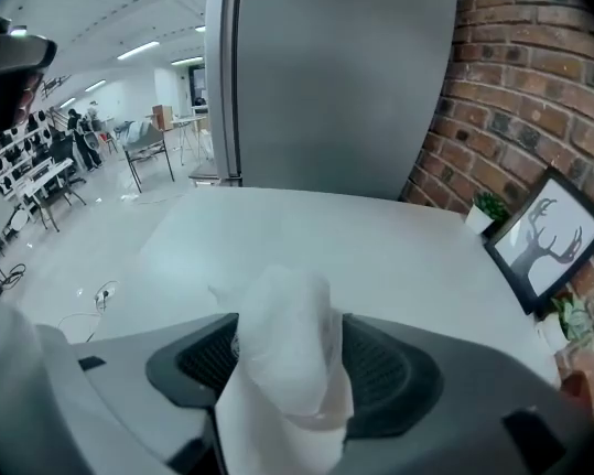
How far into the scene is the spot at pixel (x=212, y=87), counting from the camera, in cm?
The z-distance from the camera to the spot at pixel (x=212, y=87) is 24.5 centimeters.
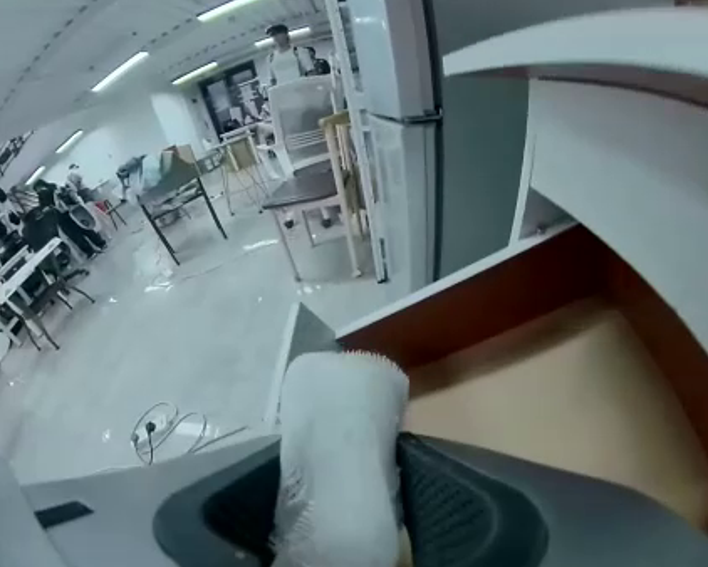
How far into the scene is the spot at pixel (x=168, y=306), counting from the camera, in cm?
The z-distance from the camera to the spot at pixel (x=168, y=306) is 140.4 centimeters.
